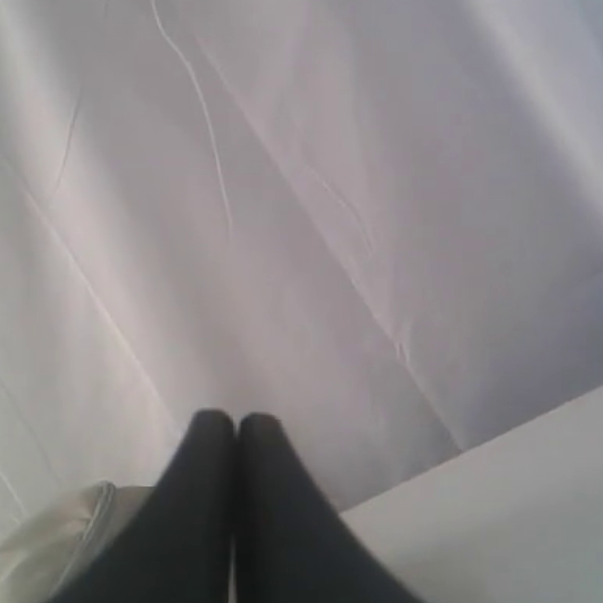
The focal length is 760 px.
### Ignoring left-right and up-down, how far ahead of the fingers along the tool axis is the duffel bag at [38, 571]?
~22.8 centimeters.

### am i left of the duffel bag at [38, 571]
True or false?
False.

